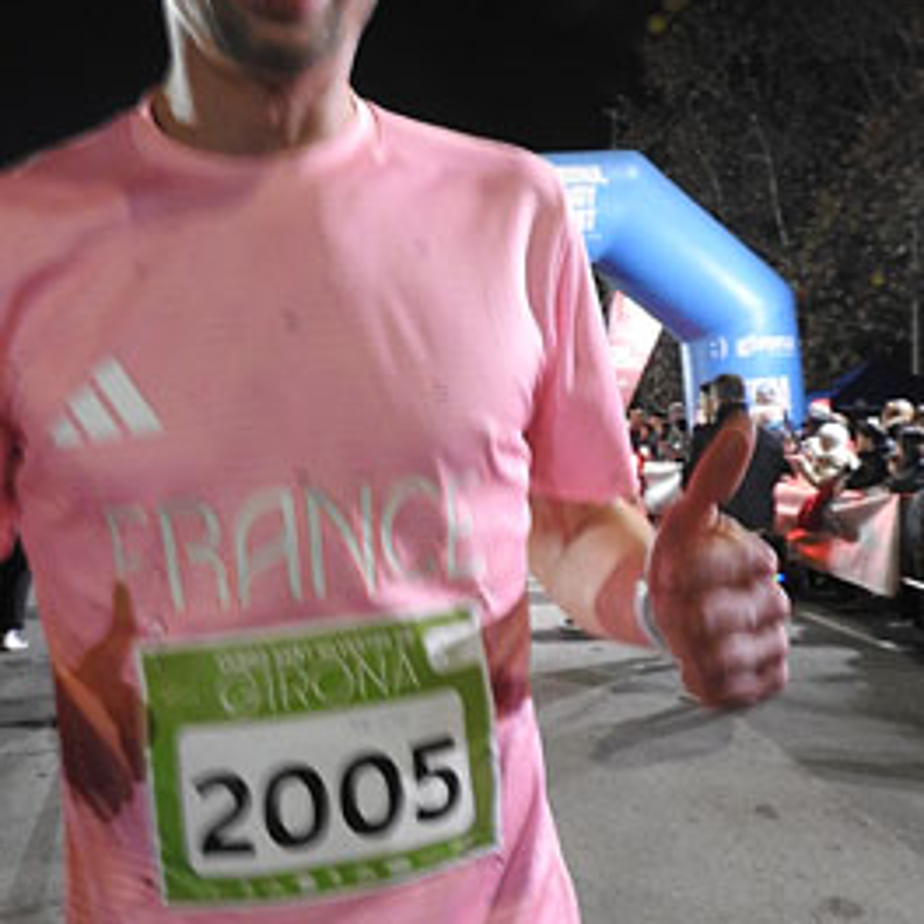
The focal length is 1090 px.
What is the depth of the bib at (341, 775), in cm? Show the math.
Edges: (146, 763), (498, 763)
Real size ≈ 21.5 cm
Size in the image = 498 − 146 = 352 px
Depth = focal length × real size / size in the image = 1090 × 21.5 / 352 = 66.6 cm
